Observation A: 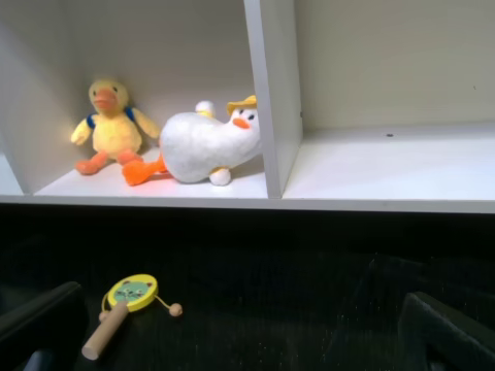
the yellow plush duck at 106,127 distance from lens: 45.6 cm.
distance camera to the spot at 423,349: 8.7 cm.
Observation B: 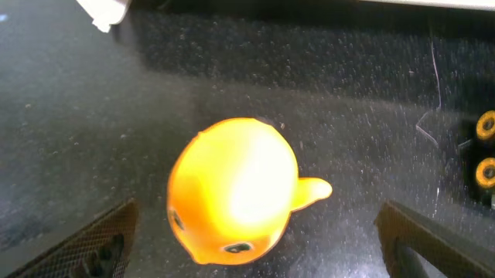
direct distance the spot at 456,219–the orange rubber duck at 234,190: 20.8 cm.
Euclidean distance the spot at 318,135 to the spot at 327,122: 1.6 cm.
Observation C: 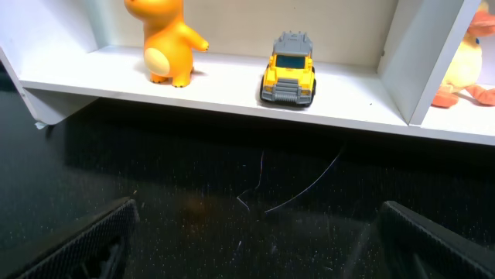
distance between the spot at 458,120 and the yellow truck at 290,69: 19.4 cm.
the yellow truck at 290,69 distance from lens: 26.9 cm.
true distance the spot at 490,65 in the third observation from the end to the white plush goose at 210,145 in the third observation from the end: 35.3 cm.
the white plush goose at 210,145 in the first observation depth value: 34.7 cm.
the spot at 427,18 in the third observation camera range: 25.8 cm.
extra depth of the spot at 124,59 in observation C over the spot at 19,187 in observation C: 12.9 cm.
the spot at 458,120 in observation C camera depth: 27.3 cm.
